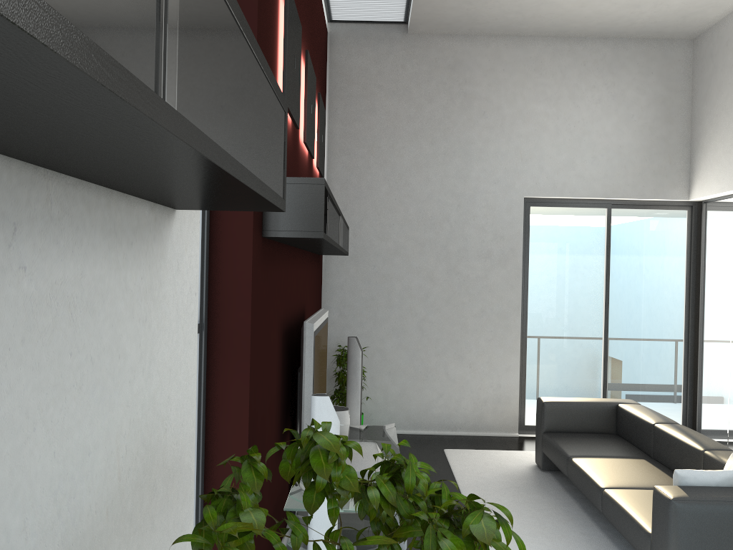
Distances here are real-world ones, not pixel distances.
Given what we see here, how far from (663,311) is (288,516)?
22.8 ft

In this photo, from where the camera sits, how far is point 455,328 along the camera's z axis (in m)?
7.15

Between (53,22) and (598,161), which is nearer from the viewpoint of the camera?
(53,22)

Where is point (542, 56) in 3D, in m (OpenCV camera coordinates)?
(1.98, -2.45, 7.13)

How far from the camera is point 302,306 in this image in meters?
5.13

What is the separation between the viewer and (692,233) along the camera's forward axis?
723 centimetres

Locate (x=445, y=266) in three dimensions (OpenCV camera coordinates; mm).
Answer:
(891, -93, 7151)

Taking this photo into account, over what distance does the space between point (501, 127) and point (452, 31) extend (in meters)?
1.19

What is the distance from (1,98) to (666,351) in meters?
7.73

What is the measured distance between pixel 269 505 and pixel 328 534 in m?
2.46

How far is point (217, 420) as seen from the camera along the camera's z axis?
2.92 meters

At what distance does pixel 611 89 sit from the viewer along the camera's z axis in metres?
7.13

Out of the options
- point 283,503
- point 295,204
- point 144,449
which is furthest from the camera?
point 283,503

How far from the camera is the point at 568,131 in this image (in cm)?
713

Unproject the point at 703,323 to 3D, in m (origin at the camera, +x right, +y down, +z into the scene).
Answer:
(3.76, 0.54, 7.08)

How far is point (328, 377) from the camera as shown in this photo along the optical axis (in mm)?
7168

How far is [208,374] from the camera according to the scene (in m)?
2.92

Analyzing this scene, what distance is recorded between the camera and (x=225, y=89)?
1.03 metres

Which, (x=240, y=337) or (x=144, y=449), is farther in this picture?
(x=240, y=337)

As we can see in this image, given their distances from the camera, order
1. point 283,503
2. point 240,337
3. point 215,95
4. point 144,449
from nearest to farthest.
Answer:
point 215,95 < point 144,449 < point 240,337 < point 283,503

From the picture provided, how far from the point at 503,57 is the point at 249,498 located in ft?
22.2

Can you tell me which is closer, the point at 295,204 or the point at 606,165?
the point at 295,204

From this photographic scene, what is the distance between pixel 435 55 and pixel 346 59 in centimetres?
101
